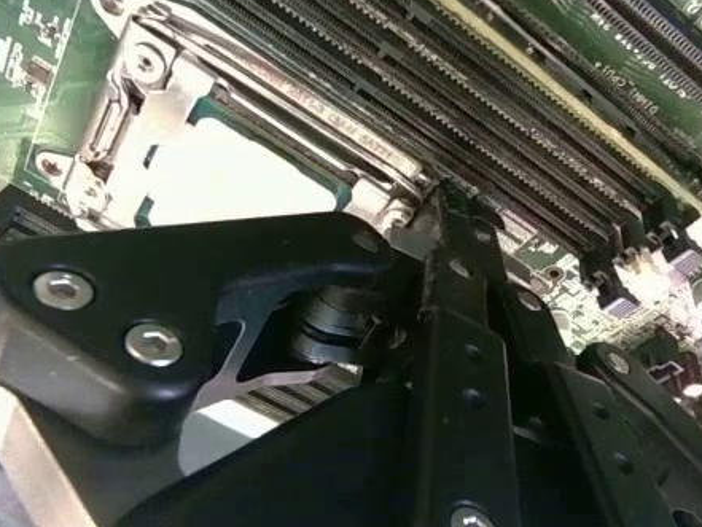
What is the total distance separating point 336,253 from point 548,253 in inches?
3.15

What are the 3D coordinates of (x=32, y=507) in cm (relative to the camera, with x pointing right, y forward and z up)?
(-3.5, 7.2, -2.7)

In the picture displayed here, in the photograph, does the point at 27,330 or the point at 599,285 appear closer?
the point at 27,330

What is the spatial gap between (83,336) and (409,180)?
0.102m

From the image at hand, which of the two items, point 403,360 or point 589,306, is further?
point 589,306

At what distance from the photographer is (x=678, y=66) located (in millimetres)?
115

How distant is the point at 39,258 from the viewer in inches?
3.01

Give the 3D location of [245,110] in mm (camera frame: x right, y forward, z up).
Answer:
(-24, 149, 35)

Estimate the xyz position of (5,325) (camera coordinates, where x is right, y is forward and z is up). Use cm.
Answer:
(-3.6, 6.9, -0.6)

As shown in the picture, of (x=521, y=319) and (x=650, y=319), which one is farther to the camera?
(x=650, y=319)

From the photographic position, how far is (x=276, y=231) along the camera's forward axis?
4.09 inches

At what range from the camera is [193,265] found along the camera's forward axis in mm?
88

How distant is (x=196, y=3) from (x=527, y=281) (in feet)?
0.347

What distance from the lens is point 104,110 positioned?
6.15 inches

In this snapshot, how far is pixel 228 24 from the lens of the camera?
140 mm

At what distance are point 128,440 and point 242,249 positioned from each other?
3.3cm

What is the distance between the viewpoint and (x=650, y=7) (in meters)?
0.109

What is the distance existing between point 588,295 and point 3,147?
165 mm

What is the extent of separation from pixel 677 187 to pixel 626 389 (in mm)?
59

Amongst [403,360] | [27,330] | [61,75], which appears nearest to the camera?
[27,330]

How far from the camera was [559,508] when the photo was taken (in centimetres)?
7.7

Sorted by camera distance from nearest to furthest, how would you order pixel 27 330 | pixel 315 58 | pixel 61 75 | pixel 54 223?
pixel 27 330 → pixel 315 58 → pixel 61 75 → pixel 54 223

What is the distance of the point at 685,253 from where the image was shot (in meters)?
0.133
